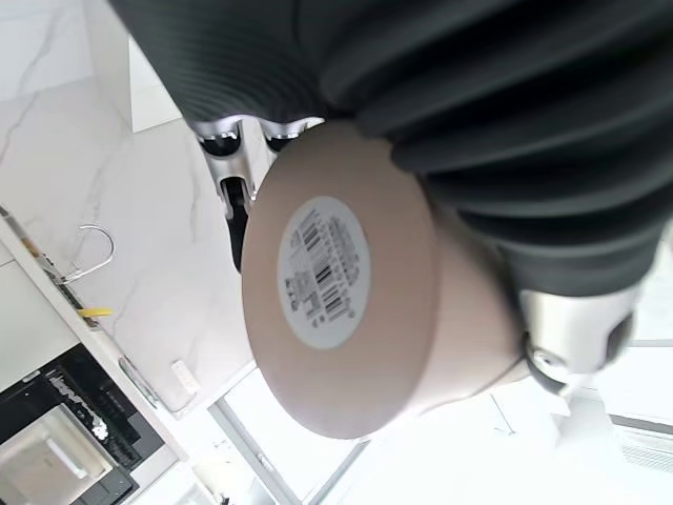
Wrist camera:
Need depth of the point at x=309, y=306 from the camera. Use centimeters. 8.8 cm, roughly.
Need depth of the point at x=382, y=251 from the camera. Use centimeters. 7.2 cm, roughly.
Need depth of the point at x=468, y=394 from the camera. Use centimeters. 7.8 cm, roughly.
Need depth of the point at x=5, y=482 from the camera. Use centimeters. 93.2 cm, roughly.
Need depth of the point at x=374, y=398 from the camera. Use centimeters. 7.3 cm, roughly.
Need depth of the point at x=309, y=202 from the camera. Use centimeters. 8.7 cm, roughly.
